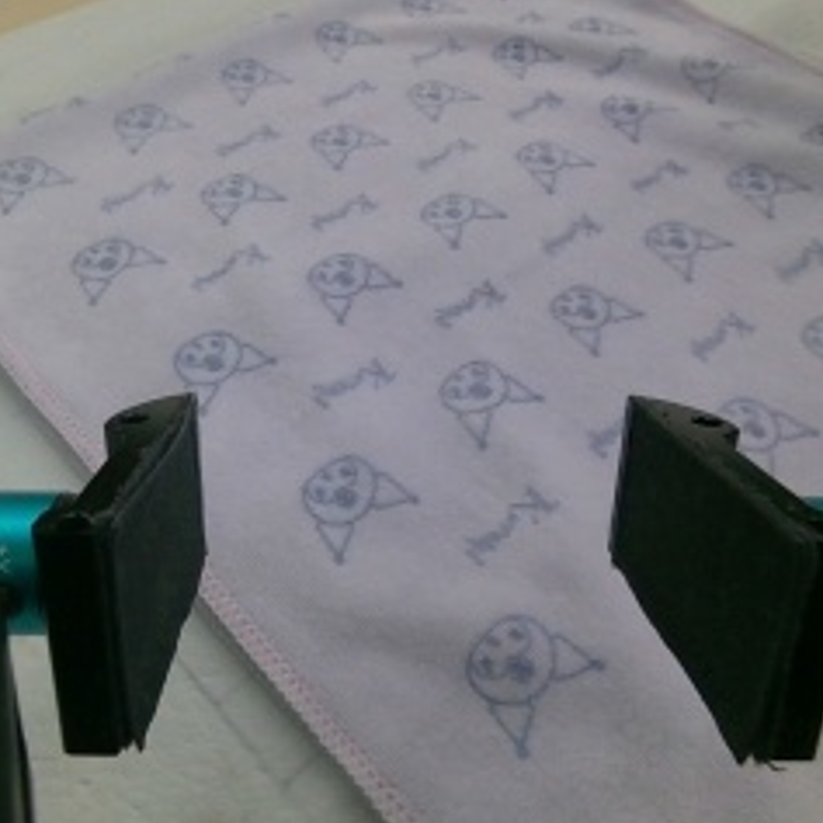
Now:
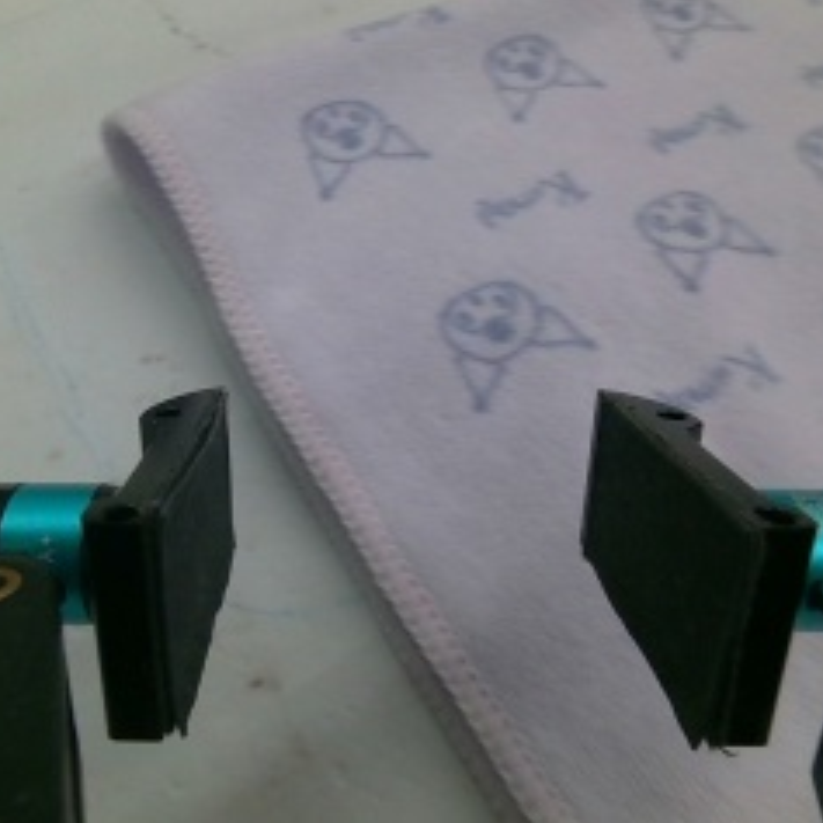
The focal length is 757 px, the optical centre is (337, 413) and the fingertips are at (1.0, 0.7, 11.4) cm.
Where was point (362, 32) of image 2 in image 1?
[29, 118]
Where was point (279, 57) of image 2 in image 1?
out of view
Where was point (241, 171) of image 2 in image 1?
out of view
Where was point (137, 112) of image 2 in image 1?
out of view
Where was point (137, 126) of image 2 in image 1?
out of view
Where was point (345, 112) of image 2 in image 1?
[19, 164]
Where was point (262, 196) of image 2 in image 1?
out of view
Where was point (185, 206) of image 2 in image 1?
out of view
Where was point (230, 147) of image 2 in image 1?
out of view
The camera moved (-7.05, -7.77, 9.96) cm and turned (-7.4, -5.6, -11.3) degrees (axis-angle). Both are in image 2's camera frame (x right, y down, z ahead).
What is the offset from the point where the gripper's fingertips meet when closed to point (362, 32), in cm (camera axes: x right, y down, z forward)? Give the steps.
Match in image 1: (29, 118)
Lens distortion: small
Without the rotation = (29, 118) rotated by (7.4, 5.6, 11.3) degrees = (169, -40)
Disparity in x = 169 - 362 = -193 px
Pixels from centre = 169 - 337 = -168 px
Depth = (focal length * move right - pixels from centre * move ahead) / disparity = (757 * (-7.05) - (-168) * 9.96) / (-193) = (-5336.85 - (-1673.28)) / (-193) = -3663.57 / (-193) = 19.0 cm
Right of the camera = (x - centre x) * depth / focal length = (362 - 337) * 19.0 / 757 = 0.6 cm
Down from the camera = (y - centre y) * depth / focal length = (32 - 413) * 19.0 / 757 = -9.6 cm
From the fingertips = (right, down, depth) - fingertips = (0.6, -9.6, 19.0) - (1.0, 0.7, 11.4) = (-0.4, -10.3, 7.6) cm
Between the fingers? no
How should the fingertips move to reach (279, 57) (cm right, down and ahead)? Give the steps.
Match in image 1: out of view, so can't triangulate
Depth ≈ 18.7 cm
Right of the camera = (x - centre x) * depth / focal length = (279 - 337) * 18.7 / 757 = -1.4 cm
Down from the camera = (y - centre y) * depth / focal length = (57 - 413) * 18.7 / 757 = -8.8 cm
From the fingertips = (right, down, depth) - fingertips = (-1.4, -8.8, 18.7) - (1.0, 0.7, 11.4) = (-2.4, -9.5, 7.3) cm
Between the fingers? no
